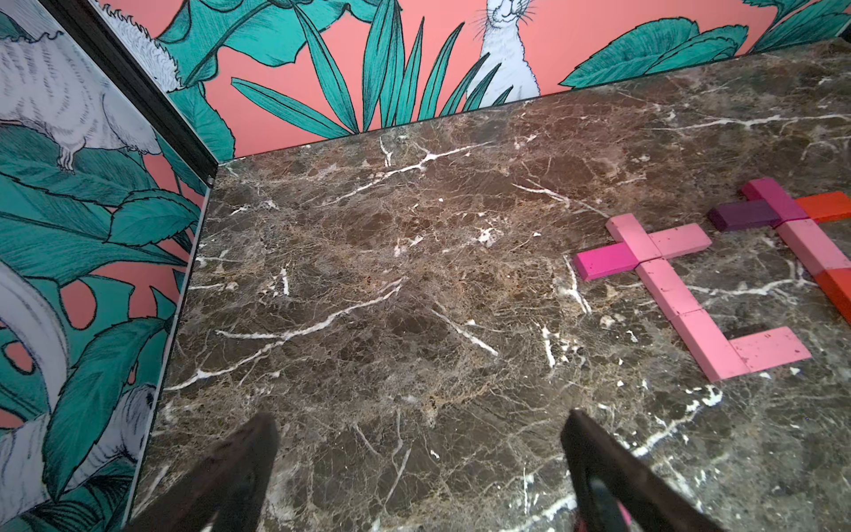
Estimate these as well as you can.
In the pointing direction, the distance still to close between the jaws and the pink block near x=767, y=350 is 150 mm.
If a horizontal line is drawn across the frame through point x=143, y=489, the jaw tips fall above it.
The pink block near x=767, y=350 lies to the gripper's right.
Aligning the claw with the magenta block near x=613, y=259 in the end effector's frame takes 222 mm right and 66 mm down.
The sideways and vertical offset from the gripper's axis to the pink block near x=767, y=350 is 327 mm right and 110 mm down.
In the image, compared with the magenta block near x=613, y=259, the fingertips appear lower.
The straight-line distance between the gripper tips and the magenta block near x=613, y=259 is 333 mm.
